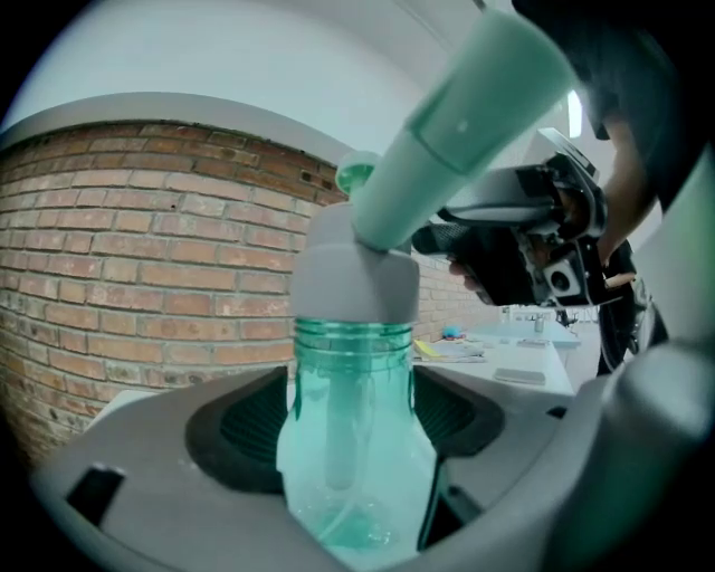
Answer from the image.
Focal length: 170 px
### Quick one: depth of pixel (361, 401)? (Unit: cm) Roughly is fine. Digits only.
6

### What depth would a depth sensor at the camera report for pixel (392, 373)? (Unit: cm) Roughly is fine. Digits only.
7

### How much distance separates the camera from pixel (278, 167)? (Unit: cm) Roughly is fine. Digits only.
42

